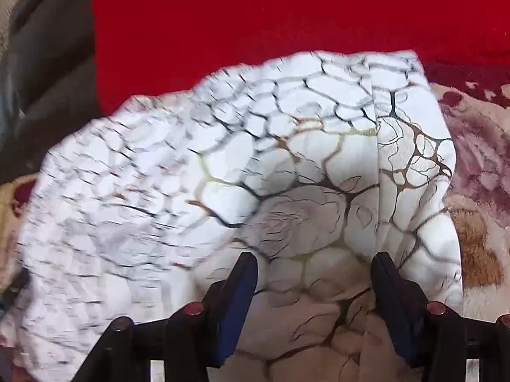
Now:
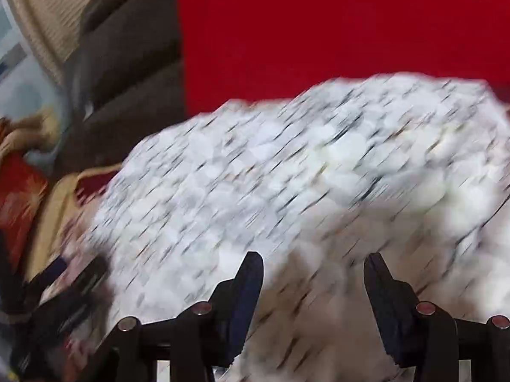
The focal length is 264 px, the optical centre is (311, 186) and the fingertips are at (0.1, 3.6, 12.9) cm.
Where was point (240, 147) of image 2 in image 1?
[132, 154]
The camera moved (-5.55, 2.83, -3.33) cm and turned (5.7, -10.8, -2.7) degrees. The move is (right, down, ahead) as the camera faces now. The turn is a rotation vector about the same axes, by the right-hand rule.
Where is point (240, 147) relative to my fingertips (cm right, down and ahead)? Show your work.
In image 1: (132, 154)
Lens distortion: too large to triangulate
Depth by eye ≈ 28.9 cm
Right of the camera ≈ -8.1 cm
Down from the camera ≈ -4.5 cm
Offset = (right, down, depth) - fingertips = (-8.1, -4.5, 28.9) - (0.1, 3.6, 12.9) = (-8.2, -8.1, 16.0) cm
Between the fingers? no
